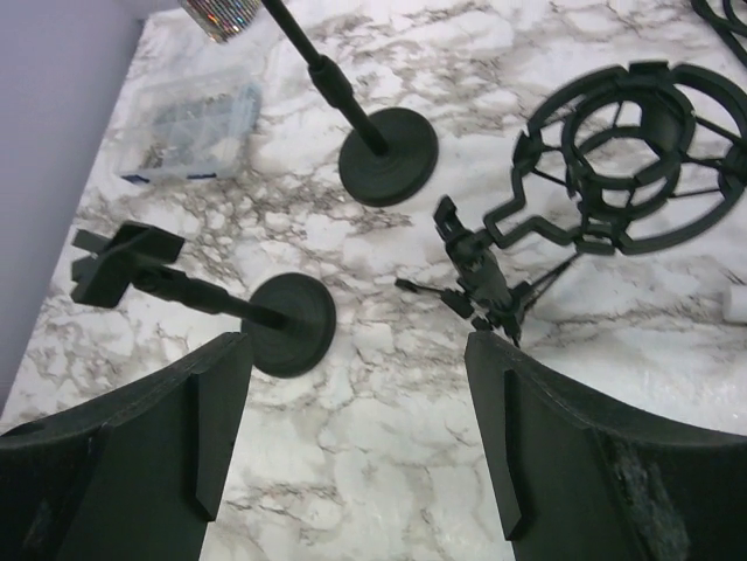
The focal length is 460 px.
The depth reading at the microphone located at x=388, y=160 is 46.7 cm.
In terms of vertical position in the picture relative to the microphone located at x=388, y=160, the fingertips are further down.
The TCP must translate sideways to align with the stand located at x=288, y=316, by 8.1 cm left.
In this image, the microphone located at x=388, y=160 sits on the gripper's right.
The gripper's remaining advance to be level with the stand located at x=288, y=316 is 19.4 cm.
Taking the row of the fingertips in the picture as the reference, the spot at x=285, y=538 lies below it.
